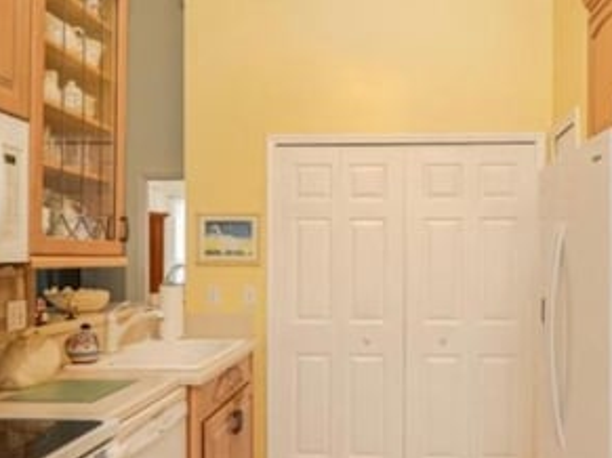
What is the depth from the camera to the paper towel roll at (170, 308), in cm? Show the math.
Edge pixels: (172, 284), (172, 340)
Physical size parallel to the image plane ≈ 30.8 cm
Size in pixels = 340 - 284 = 56 px
Focal length ≈ 630 px
Distance = focal length × physical size / size in pixels = 630 × 30.8 / 56 = 346.5 cm
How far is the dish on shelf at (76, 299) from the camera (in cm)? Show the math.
Edge pixels: (44, 298), (110, 300)
Physical size parallel to the image plane ≈ 28.2 cm
Size in pixels = √((110 - 44)² + (300 - 298)²) = 66 px
Distance = focal length × physical size / size in pixels = 630 × 28.2 / 66 = 269.2 cm
